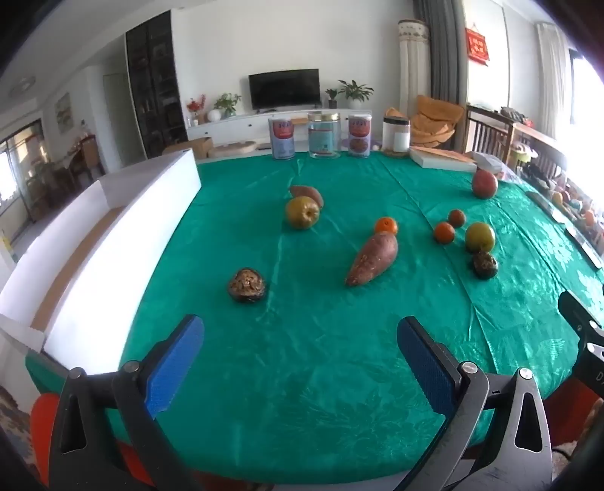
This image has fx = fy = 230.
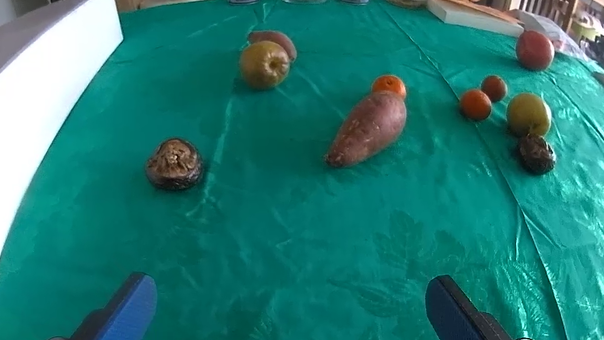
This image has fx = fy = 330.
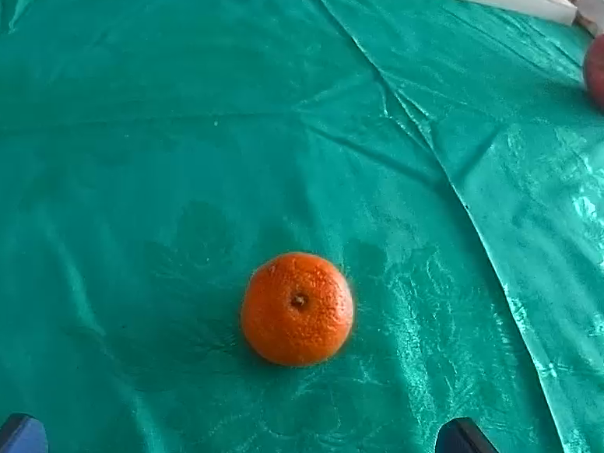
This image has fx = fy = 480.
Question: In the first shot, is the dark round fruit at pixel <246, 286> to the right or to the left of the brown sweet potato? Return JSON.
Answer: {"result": "left"}

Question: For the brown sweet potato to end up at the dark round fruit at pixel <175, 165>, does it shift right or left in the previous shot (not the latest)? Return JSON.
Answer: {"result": "left"}

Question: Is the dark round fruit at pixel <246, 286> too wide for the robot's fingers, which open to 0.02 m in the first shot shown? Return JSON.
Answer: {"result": true}

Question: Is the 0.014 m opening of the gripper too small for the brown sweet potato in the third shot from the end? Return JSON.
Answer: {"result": true}

